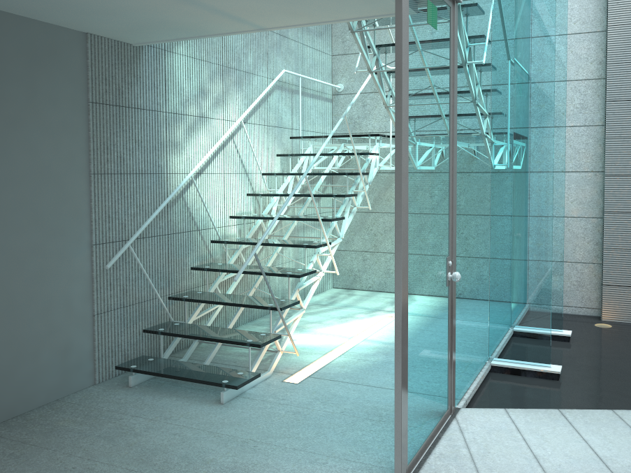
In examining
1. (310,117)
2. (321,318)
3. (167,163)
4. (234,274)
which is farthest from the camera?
(310,117)

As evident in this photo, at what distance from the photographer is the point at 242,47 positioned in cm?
483

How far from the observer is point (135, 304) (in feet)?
12.8

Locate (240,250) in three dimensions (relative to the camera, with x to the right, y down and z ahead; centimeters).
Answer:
(-54, 10, 454)

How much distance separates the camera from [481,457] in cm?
267

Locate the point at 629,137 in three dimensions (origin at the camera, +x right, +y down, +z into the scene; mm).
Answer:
(2603, -820, 5026)

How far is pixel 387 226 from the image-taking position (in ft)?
20.4

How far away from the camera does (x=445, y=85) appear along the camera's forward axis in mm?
2844

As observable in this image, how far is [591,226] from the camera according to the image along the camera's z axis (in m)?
5.39

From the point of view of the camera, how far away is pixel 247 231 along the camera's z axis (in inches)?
198

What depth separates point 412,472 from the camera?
2545 millimetres

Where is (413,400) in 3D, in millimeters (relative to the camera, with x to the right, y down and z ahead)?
(398, 666, 2542)

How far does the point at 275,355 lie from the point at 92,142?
165 cm

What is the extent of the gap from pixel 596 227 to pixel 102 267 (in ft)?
13.4

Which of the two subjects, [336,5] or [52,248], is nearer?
[336,5]

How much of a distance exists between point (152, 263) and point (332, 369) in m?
1.33

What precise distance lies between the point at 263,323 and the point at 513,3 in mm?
3012

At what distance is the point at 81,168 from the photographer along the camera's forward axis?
3476 millimetres

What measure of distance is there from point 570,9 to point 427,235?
12.3 ft

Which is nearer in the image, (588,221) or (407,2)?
(407,2)

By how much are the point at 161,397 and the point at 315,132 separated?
334 centimetres

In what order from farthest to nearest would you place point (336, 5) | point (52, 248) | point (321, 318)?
point (321, 318)
point (52, 248)
point (336, 5)

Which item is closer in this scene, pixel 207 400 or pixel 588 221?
pixel 207 400
